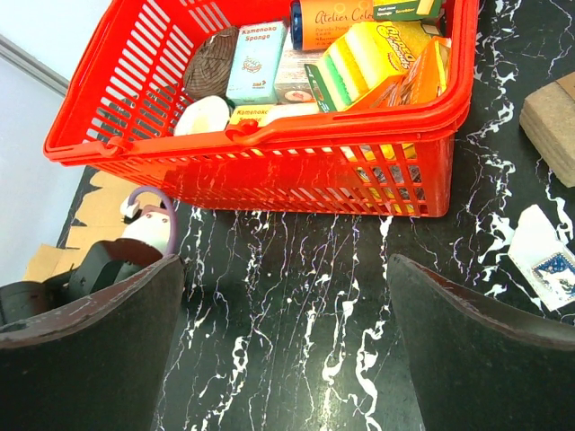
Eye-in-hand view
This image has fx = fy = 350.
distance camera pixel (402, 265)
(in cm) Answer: Approximately 13.0 centimetres.
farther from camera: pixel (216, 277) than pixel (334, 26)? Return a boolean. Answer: true
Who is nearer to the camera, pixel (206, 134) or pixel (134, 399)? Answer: Pixel (134, 399), I think.
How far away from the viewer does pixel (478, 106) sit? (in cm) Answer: Pixel (478, 106) sits about 43.2 centimetres away.
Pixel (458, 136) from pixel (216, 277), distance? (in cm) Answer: The distance is about 38.3 centimetres.
